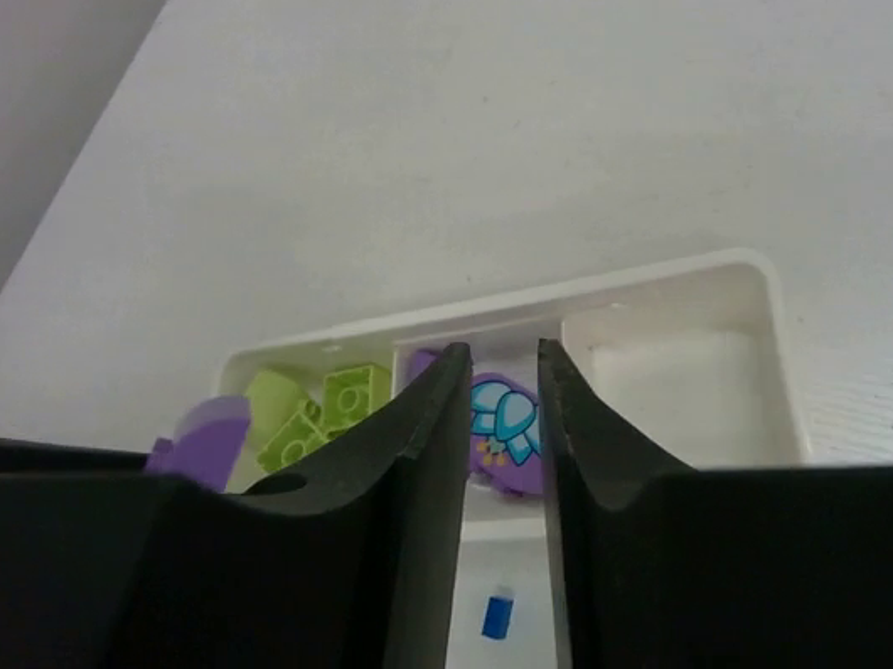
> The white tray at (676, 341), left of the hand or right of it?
Right
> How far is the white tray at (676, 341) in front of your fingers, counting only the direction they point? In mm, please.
90 mm
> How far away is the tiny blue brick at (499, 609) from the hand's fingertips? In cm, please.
18.9 cm
